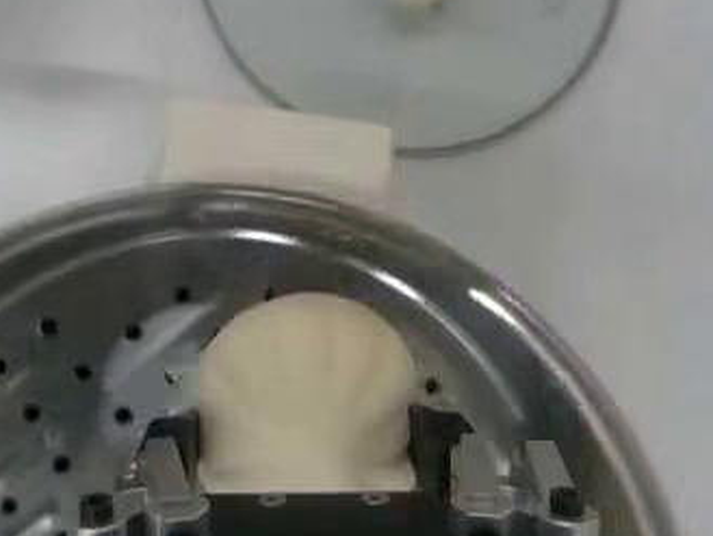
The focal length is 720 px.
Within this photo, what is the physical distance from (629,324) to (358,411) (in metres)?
0.305

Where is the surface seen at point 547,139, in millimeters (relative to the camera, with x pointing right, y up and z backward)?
(119, 81, -469)

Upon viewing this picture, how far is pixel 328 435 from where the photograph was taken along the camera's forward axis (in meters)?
0.208

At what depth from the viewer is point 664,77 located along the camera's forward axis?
0.487 meters

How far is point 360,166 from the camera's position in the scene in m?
0.245

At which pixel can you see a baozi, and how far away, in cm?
(306, 387), 21.4 cm

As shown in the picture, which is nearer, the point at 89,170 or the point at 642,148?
the point at 89,170

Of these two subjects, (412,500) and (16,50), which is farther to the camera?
(16,50)

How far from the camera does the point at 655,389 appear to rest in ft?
1.531

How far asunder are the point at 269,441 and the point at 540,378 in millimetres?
106

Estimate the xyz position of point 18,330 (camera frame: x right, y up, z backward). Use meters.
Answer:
(-0.124, -0.023, -0.249)

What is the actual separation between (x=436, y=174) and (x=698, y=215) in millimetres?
173

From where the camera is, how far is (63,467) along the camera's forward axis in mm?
271

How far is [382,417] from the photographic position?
0.216m

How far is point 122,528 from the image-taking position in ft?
0.468

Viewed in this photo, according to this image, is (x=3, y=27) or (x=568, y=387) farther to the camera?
(x=3, y=27)

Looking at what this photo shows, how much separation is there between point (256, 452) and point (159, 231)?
3.30 inches

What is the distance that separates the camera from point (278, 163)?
24.0 cm
